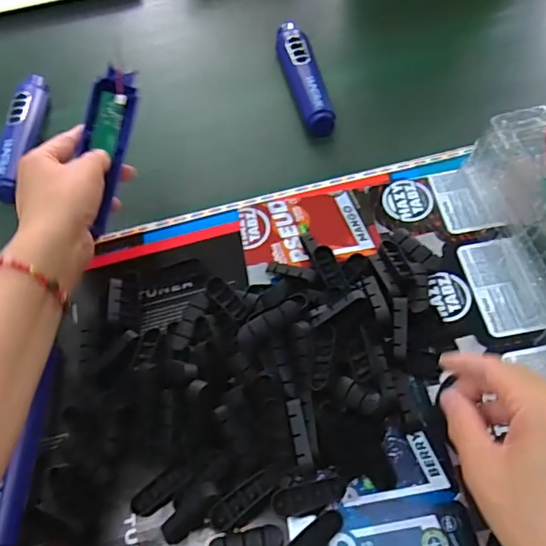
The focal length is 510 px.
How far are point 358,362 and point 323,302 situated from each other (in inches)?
2.37

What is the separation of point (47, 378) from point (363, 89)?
20.40 inches

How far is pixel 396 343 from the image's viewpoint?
365 millimetres

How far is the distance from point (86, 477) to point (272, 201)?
0.876ft

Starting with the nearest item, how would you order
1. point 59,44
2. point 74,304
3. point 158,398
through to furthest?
point 158,398
point 74,304
point 59,44

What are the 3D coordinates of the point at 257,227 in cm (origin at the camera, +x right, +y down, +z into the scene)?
(-1.4, -4.0, 44.8)

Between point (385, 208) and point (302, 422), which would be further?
point (385, 208)

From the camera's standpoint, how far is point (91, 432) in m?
0.362

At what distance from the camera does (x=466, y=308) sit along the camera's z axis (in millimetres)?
401

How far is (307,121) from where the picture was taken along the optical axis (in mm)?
522

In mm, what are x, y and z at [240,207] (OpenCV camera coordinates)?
(-30, -59, 459)

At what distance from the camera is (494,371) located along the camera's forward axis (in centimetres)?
28.8

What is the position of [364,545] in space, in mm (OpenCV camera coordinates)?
(59, 174, 323)

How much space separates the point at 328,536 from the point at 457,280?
0.218 meters

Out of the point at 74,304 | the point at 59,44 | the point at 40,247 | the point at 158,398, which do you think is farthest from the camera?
the point at 59,44

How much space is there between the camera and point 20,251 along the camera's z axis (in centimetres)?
31.4

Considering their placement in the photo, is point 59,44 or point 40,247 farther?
point 59,44

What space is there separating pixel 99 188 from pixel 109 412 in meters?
0.163

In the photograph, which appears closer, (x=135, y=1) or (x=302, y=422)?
(x=302, y=422)

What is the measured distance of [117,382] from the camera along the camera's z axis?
1.202 feet

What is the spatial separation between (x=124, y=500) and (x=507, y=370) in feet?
0.862

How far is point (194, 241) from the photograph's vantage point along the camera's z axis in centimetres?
45.2

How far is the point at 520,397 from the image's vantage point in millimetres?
265
